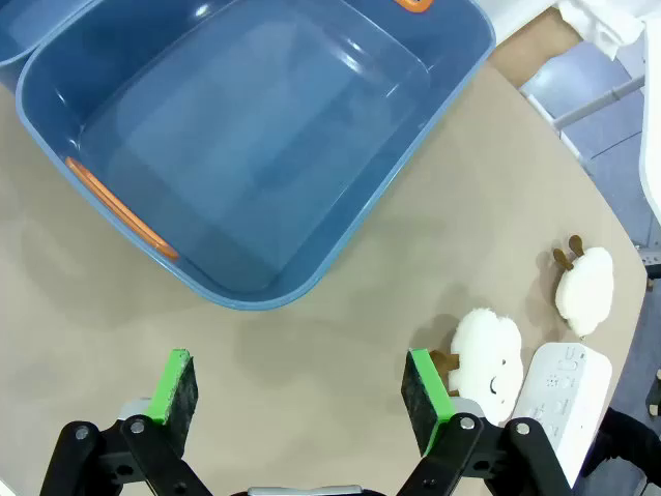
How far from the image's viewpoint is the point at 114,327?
0.220 meters

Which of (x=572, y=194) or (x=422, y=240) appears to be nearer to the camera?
(x=422, y=240)

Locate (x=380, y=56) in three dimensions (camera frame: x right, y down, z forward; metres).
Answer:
(0.044, -0.168, 0.297)

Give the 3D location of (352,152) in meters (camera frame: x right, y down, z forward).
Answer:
(0.017, -0.072, 0.278)

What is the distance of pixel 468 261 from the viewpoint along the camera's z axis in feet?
0.974

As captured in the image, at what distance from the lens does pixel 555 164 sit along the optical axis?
1.137 ft

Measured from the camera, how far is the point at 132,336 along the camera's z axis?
223 mm

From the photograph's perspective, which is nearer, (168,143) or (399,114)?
(168,143)

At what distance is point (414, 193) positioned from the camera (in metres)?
0.292

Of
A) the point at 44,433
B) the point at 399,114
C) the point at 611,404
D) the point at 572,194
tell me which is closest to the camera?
the point at 44,433

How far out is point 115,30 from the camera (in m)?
0.186

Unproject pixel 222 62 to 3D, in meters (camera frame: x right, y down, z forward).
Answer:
(-0.085, -0.147, 0.263)

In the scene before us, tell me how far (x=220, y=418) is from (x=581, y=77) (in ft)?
7.820

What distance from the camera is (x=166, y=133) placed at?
24.5 cm

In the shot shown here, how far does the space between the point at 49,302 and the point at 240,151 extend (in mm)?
178

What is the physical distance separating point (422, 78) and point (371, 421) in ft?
0.949

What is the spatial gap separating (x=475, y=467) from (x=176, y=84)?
0.967 feet

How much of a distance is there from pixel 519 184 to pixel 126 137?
0.342 m

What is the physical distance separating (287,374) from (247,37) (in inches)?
10.44

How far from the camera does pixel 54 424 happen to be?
7.68 inches

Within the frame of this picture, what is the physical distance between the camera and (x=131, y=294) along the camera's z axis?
0.744ft

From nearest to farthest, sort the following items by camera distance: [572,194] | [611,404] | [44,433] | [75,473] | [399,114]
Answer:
[75,473], [44,433], [399,114], [572,194], [611,404]

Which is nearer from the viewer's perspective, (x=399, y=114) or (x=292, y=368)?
(x=292, y=368)
